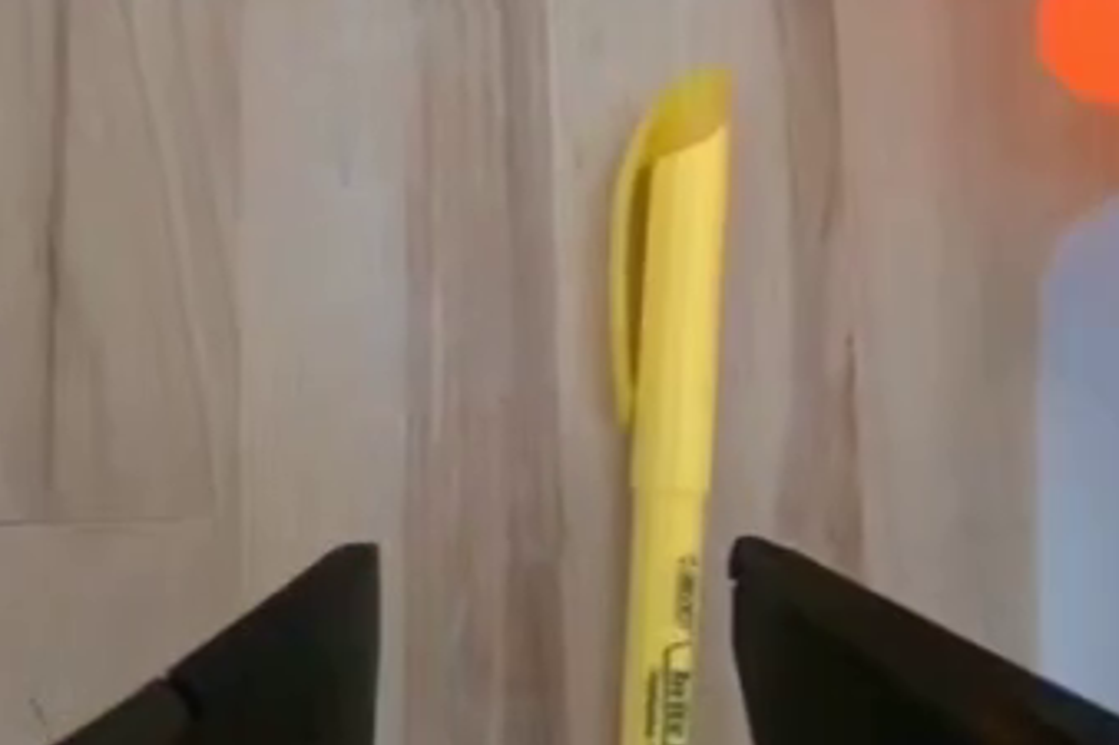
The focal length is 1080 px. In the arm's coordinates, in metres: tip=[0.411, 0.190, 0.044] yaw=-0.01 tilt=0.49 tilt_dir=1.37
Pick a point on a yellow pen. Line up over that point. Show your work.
Yellow pen: pixel (663, 561)
Spot straight below the gripper: (501, 568)
Gap right in the image ≈ 0.021 m
Gap up in the image ≈ 0.001 m
Image right, in the arm's axes = (cos(yaw), sin(yaw)) = (cos(-0.01), sin(-0.01)) = (1.000, -0.010)
Image up, in the arm's axes = (-sin(yaw), cos(yaw)) = (0.010, 1.000)
Move = gap right × image right + gap up × image up = 0.021 × (1.000, -0.010) + 0.001 × (0.010, 1.000) = (0.021, 0.001) m
Target = tip + move = (0.411, 0.190) + (0.021, 0.001) = (0.432, 0.191) m
Length of the move = √(0.021² + 0.001²) = 0.021 m
Lined up before the move (within 0.02 m)? 0.021 ≥ 0.02, so no
